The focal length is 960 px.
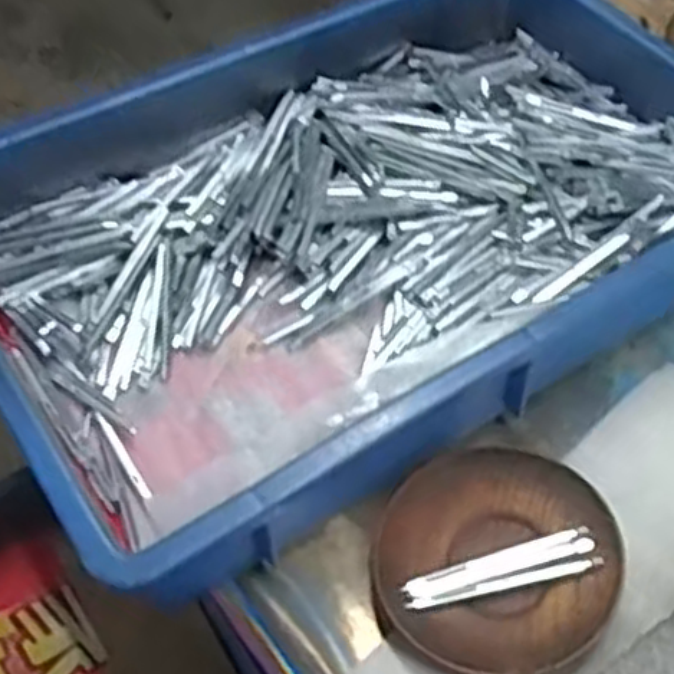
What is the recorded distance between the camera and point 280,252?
0.555 metres

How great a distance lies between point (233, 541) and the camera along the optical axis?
39.9 cm

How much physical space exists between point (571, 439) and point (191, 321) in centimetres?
21.7

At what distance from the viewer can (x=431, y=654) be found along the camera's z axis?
1.361 feet

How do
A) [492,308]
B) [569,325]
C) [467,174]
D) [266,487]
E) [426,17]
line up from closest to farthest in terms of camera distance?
[266,487] → [569,325] → [492,308] → [467,174] → [426,17]

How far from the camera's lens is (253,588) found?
45.3 centimetres

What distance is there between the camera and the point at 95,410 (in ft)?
1.666

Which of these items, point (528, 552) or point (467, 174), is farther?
point (467, 174)

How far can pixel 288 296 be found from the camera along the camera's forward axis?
0.550 m

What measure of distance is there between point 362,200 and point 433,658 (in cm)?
26.7

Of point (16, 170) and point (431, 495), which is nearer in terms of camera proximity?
point (431, 495)

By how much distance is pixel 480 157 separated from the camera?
0.576 metres

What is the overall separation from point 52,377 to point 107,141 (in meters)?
0.147

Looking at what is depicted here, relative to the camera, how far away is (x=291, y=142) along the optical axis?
0.599m

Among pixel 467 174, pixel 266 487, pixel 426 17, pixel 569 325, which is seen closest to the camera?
pixel 266 487

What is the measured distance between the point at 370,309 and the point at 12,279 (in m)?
0.201

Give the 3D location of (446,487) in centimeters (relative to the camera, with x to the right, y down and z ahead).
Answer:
(5.4, 7.4, 46.3)

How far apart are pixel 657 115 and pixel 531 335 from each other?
227 mm

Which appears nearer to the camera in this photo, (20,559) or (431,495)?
(431,495)

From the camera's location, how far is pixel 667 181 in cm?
55.0

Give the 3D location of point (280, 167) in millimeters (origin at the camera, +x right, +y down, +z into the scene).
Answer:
(-32, -101, 586)

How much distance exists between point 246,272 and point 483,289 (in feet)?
0.444

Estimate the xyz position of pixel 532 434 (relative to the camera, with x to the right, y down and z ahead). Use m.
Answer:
(0.103, 0.051, 0.494)
